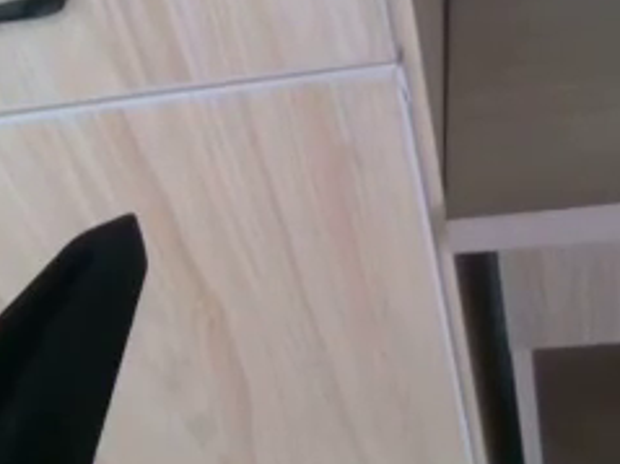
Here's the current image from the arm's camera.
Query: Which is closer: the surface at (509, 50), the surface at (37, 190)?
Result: The surface at (37, 190) is closer.
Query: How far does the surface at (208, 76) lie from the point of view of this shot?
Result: The surface at (208, 76) sits about 424 millimeters away.
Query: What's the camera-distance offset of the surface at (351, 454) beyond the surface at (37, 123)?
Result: Something like 166 millimeters.
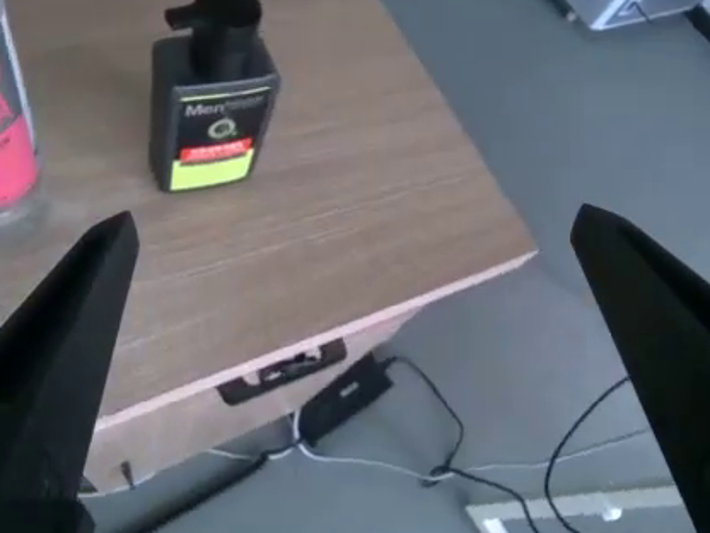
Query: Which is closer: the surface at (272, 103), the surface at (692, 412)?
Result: The surface at (692, 412) is closer.
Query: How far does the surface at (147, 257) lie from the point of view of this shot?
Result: The surface at (147, 257) sits about 335 millimeters away.
